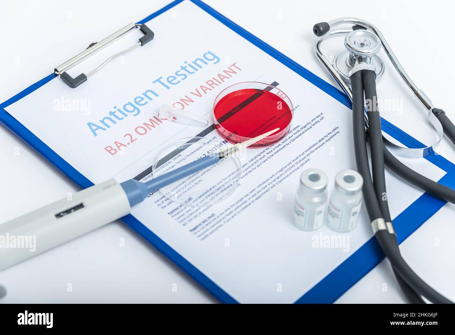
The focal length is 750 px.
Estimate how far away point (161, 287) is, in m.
0.58
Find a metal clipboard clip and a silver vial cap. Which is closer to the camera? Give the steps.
Metal clipboard clip: at (97, 48), depth: about 71.4 cm
Silver vial cap: at (314, 180), depth: about 56.4 cm
Compare the depths: 56.4 < 71.4
Closer: silver vial cap
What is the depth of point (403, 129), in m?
0.67
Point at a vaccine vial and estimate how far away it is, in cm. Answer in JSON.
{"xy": [310, 200], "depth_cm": 57.3}
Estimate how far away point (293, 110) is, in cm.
67.5
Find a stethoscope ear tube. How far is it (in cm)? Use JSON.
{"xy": [417, 92], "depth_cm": 67.9}
